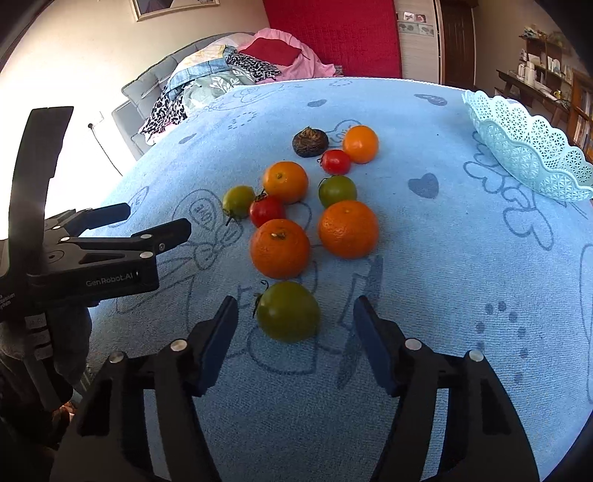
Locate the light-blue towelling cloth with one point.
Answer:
[472,432]

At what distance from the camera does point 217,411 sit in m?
0.105

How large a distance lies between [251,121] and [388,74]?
2.958m

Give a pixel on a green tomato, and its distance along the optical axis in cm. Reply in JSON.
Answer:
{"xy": [287, 310], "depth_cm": 11.0}

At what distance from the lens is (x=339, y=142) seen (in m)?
0.242

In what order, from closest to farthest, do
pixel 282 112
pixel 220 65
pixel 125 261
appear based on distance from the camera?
pixel 125 261 < pixel 282 112 < pixel 220 65

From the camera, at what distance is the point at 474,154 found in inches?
7.40

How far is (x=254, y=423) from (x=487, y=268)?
7.16 inches

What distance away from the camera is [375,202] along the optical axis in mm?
177

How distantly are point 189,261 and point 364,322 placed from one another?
149 millimetres

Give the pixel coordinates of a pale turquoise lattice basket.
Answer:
[530,148]

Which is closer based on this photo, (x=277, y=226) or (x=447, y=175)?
(x=277, y=226)

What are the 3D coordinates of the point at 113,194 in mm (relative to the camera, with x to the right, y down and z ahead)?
(-322, -88, 308)

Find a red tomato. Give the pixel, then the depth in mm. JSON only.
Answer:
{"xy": [266, 210], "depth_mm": 164}

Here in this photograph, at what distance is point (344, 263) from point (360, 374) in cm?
7.3

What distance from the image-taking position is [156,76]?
1.142 metres

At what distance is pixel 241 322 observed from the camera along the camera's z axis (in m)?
0.140

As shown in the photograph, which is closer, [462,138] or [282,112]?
[462,138]

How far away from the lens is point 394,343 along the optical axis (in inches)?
2.96

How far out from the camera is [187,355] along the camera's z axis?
6.8cm

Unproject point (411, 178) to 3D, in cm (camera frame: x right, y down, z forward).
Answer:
(10.9, -6.1, 18.6)
